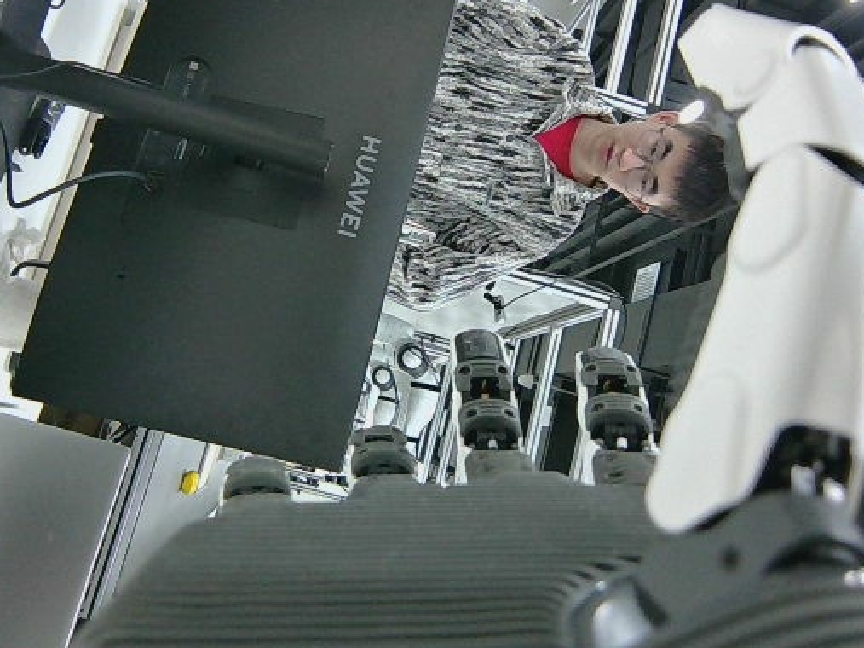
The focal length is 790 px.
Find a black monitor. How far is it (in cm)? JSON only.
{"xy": [208, 309], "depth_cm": 73.9}
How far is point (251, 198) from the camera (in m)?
0.77
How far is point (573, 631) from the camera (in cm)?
14.0
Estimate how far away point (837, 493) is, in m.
0.14
